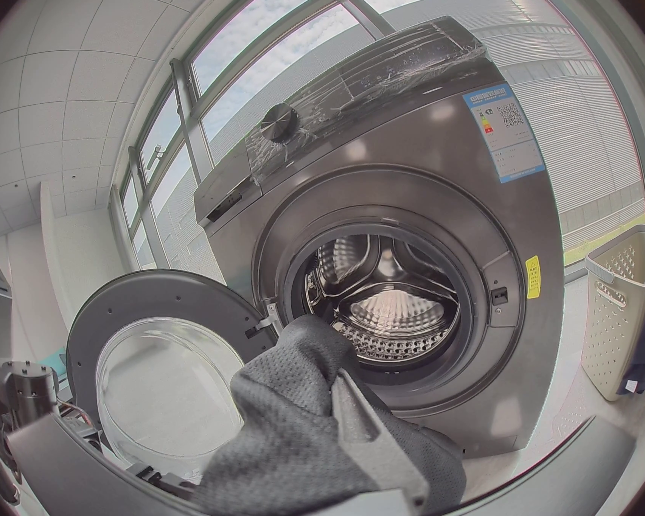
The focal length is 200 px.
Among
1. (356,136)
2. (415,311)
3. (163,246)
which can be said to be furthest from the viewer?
(163,246)

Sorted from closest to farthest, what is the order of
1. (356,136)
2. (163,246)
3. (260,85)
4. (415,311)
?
(356,136) < (415,311) < (260,85) < (163,246)

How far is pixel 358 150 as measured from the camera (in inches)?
8.80

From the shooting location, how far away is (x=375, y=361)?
38.4 cm

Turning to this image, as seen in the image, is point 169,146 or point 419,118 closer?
point 419,118

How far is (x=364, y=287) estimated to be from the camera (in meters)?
0.593

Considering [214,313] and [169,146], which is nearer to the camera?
[214,313]

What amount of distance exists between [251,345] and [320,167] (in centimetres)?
32.3

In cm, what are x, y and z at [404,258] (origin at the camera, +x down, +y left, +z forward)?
(0.1, -22.1, 50.6)

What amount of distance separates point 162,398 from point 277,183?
0.394 metres

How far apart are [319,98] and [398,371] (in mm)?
484

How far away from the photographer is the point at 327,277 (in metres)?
0.656

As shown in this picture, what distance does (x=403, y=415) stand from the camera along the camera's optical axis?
303 millimetres

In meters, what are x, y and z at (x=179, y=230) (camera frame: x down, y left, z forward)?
(-0.294, 1.488, 1.758)

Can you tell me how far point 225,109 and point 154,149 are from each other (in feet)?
3.487

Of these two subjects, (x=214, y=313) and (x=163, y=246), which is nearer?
(x=214, y=313)

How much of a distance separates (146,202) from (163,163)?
788 millimetres

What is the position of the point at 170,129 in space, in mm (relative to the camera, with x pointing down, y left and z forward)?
(-1333, 1545, 1474)

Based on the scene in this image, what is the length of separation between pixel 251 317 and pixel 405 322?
433 mm

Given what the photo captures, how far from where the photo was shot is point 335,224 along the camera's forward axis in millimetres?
271

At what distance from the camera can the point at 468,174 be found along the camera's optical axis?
7.04 inches

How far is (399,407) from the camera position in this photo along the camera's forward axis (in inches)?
12.20

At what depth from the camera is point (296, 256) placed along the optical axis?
0.314m
